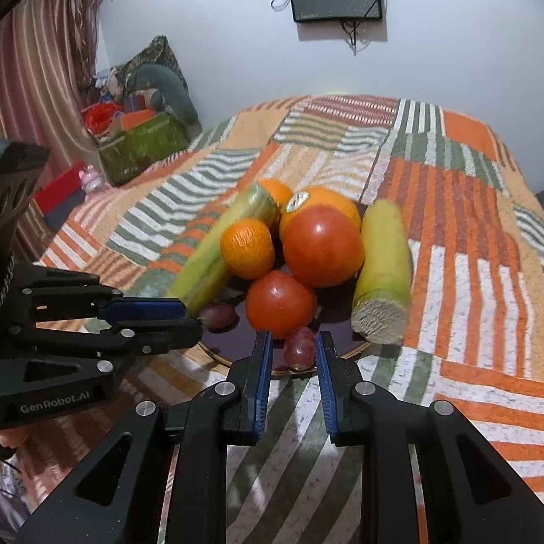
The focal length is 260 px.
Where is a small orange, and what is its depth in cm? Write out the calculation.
Position in the image: (246, 246)
Opposite edges: (238, 220), (256, 278)
Span in the image = sqrt((256 - 238)^2 + (278 - 220)^2) = 61 px
Physical span ≈ 3.9 cm
Depth = focal length * physical span / span in the image = 260 * 3.9 / 61 = 16.6 cm
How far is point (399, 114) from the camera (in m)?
0.43
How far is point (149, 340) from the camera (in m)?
0.11
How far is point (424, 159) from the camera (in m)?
0.32
